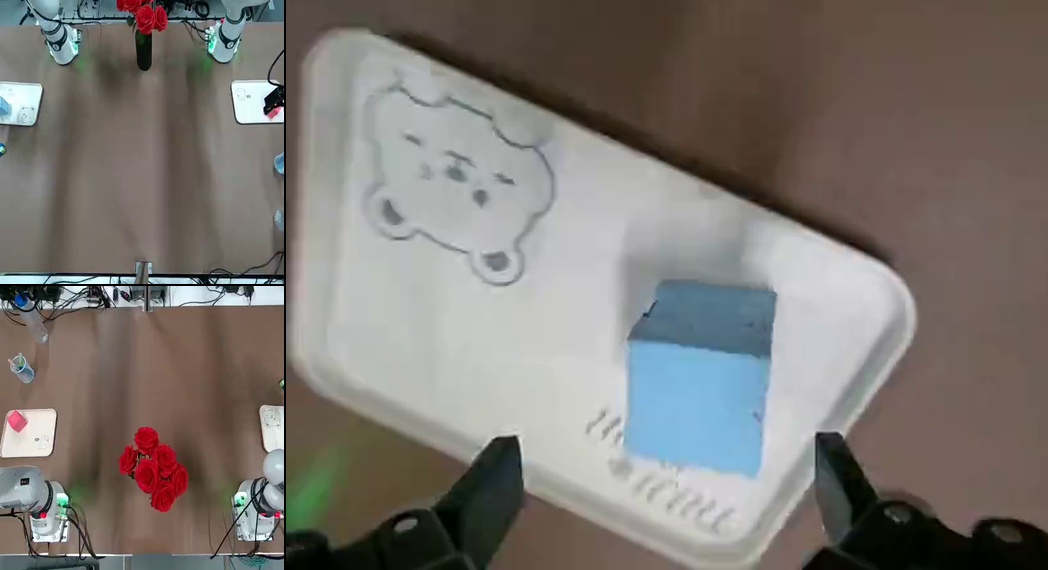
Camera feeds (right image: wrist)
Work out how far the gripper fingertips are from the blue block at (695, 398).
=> Close to 5.5 centimetres.
